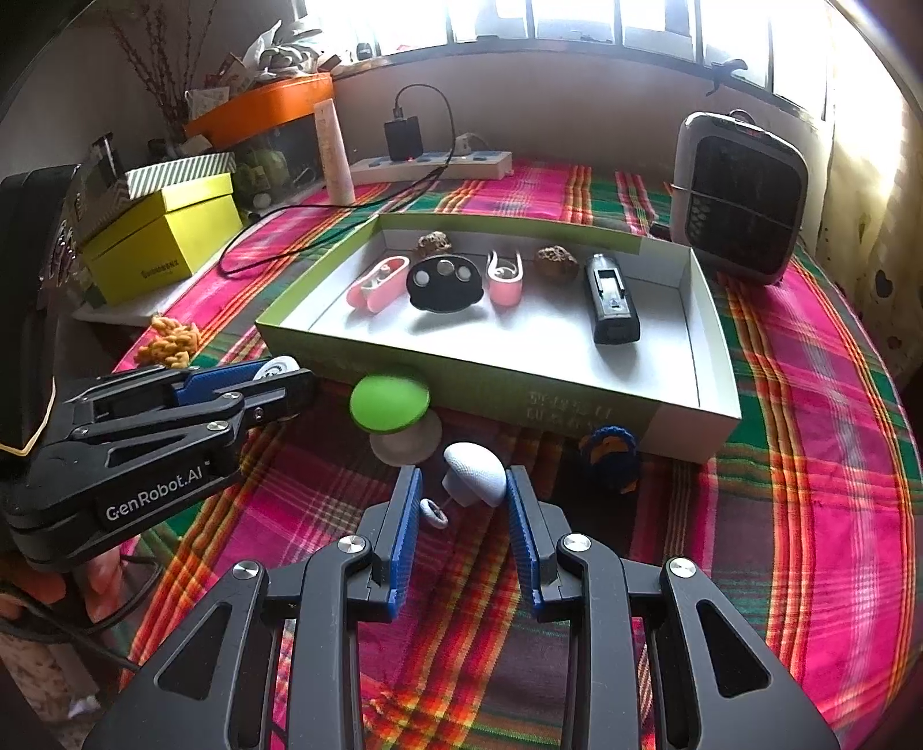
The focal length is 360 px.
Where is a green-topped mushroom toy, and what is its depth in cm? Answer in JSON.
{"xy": [393, 404], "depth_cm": 13.6}
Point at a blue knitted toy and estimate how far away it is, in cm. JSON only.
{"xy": [609, 456], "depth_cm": 12.4}
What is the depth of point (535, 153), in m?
0.49
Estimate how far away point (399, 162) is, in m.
0.43
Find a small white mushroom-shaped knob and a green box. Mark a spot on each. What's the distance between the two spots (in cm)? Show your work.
Small white mushroom-shaped knob: pixel (476, 473), depth ≈ 10.9 cm
Green box: pixel (716, 370), depth ≈ 13.5 cm
Offset across the image ≈ 12.1 cm
Depth offset = 13.5 − 10.9 = 2.6 cm
Total distance = √(offset across the image² + depth offset²) = √(12.1² + 2.6²) = 12.4 cm
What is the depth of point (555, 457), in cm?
14.5
